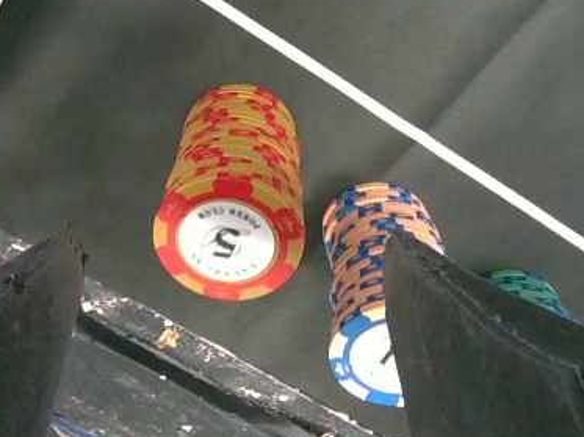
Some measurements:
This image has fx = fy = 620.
Question: How far does the spot at pixel x=90, y=235 lie from the point of view of this shot? Tell me briefly.
Answer: Approximately 24.8 cm.

Question: Assess if the spot at pixel x=0, y=24 is at a larger distance from the camera than the spot at pixel x=183, y=301.
Answer: no

Question: Depth to the spot at pixel x=581, y=148, please. Tell me briefly.
Answer: Roughly 21.9 cm from the viewpoint.

Question: Estimate how far the spot at pixel x=0, y=24 lies from the spot at pixel x=533, y=143 in the physical scene. Tell me briefly.
Answer: That's roughly 18.9 cm.

Question: How much distance separates the camera from the spot at pixel x=58, y=249? Tell me briefly.
Answer: About 12.7 cm.

Question: Figure out whether the spot at pixel x=533, y=143 or the spot at pixel x=146, y=420 is nearer the camera. Tell me briefly.
Answer: The spot at pixel x=533, y=143 is nearer the lens.

